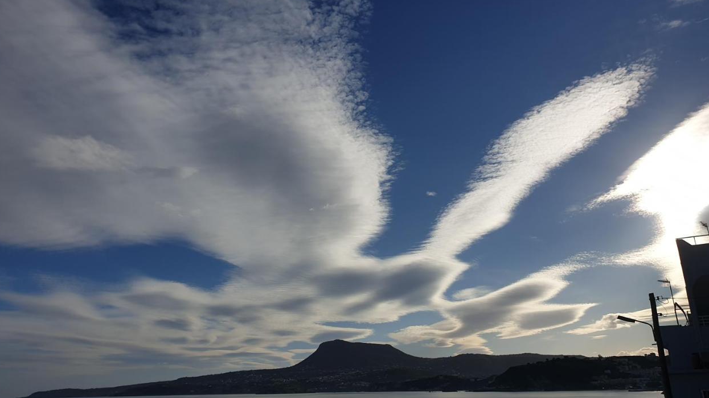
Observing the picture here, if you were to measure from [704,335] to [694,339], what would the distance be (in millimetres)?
731

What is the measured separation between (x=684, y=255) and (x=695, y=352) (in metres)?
7.54

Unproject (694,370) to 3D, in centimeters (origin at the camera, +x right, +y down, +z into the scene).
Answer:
(2586, 1306, 3423)

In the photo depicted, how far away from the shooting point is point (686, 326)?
116 ft

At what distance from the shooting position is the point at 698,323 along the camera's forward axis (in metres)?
35.1

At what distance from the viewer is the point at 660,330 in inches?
1442

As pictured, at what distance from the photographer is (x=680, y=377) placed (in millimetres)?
34732

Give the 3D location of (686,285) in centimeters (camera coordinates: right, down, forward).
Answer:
(2703, 707, 3661)

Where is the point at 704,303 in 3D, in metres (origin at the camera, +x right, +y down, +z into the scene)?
(28.64, 8.60, 36.83)

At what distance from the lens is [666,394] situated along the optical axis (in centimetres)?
2957

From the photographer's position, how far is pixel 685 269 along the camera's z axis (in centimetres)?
3671

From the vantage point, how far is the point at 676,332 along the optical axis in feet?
117

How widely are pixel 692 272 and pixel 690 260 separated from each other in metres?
1.01

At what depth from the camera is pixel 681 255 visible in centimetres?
3702

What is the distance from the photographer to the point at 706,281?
36.5m
